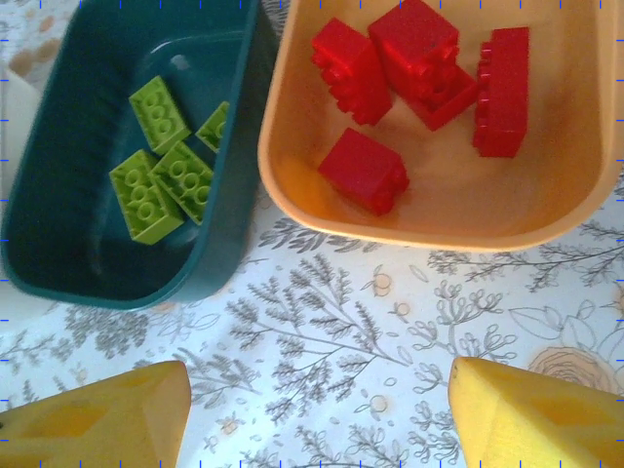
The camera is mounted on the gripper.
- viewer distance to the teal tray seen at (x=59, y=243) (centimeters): 27.9
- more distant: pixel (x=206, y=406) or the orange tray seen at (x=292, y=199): pixel (x=206, y=406)
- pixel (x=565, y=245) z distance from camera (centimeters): 20.5
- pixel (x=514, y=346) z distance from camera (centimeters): 20.1
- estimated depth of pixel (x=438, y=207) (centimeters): 22.7
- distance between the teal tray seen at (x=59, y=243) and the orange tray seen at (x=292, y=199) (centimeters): 19.6
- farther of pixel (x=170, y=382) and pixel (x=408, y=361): pixel (x=408, y=361)
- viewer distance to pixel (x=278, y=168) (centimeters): 20.4
